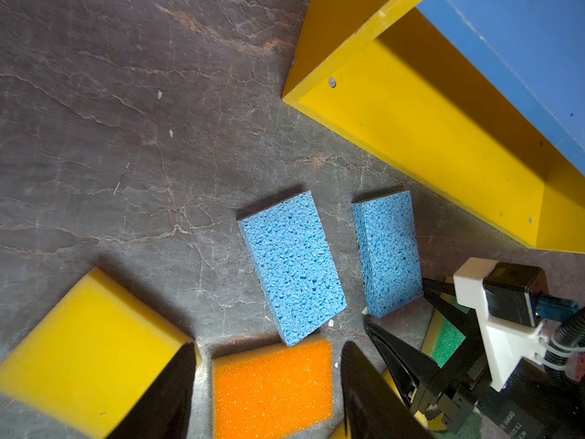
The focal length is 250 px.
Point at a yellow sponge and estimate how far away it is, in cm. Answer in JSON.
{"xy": [97, 351], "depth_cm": 16.0}
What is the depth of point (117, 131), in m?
0.19
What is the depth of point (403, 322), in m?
0.32
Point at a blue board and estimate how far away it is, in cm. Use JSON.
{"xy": [545, 42], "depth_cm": 16.3}
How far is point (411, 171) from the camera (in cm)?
30.7
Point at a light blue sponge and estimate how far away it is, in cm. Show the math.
Location: (284, 235)
Edges: (273, 206), (318, 327)
Apparent size = sqrt((318 - 273)**2 + (327 - 206)**2) = 129 px
True size ~ 12.0 cm
Depth = focal length * true size / apparent size = 250 * 12.0 / 129 = 23.3 cm
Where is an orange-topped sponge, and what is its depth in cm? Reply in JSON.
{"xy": [274, 382], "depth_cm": 22.2}
